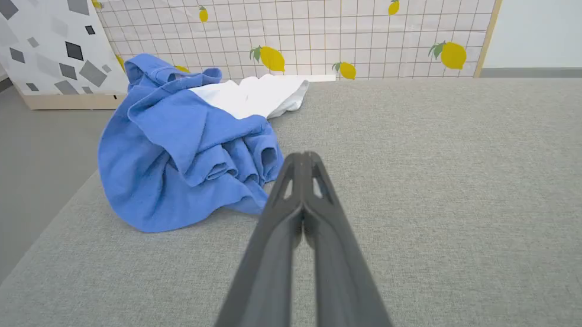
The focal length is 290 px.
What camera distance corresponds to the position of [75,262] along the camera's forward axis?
0.876 feet

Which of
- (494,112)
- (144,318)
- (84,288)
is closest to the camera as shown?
(144,318)

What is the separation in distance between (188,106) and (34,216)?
805 millimetres

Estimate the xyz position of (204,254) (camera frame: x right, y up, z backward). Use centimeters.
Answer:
(-7.3, -7.6, -25.1)

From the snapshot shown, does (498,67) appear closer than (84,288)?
No

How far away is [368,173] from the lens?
11.48 inches

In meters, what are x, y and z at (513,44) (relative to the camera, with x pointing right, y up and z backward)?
(0.794, 0.422, -0.966)

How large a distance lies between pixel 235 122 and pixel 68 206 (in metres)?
0.221

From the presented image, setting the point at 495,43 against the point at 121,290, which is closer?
the point at 121,290

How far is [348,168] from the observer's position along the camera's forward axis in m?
0.300

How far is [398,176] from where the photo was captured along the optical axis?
0.285m

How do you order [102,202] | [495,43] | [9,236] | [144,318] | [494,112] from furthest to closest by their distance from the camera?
[495,43], [9,236], [494,112], [102,202], [144,318]

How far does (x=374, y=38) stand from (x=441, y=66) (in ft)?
0.789

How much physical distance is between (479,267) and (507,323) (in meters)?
0.038

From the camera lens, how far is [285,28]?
872 mm

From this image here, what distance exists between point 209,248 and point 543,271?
0.850 feet

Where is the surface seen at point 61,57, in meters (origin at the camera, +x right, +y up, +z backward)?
(-0.835, 0.385, -1.018)

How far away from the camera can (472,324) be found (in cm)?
19.4

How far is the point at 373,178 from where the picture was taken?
0.939 ft

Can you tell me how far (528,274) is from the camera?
0.209 metres

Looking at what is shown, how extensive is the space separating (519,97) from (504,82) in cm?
5.9

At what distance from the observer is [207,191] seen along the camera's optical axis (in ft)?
0.883

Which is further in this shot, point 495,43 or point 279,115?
point 495,43
